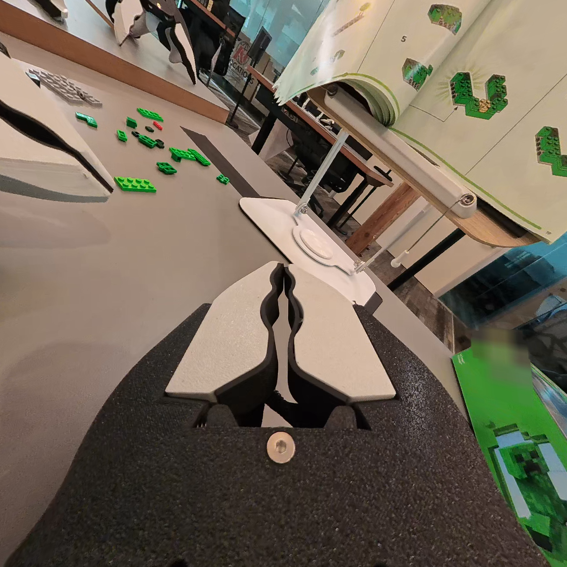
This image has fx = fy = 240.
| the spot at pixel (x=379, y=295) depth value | 40 centimetres |
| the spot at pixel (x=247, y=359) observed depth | 7 centimetres |
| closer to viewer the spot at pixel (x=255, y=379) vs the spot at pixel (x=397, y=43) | The spot at pixel (x=255, y=379) |
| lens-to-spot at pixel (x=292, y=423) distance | 16 centimetres |
